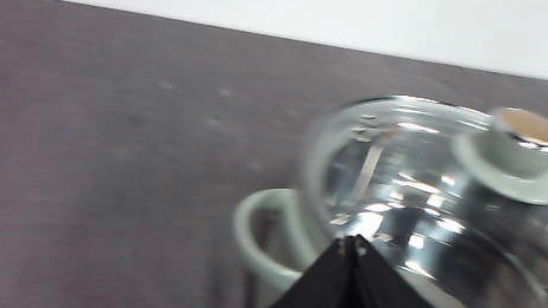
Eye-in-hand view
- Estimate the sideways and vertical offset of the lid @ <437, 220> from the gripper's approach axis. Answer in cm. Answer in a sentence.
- To line the gripper up with the lid @ <437, 220> in its own frame, it should move 7 cm to the right and 12 cm down.
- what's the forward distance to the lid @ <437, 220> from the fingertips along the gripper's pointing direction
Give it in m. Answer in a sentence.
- To be level with the lid @ <437, 220>, the gripper must still advance 0.24 m.
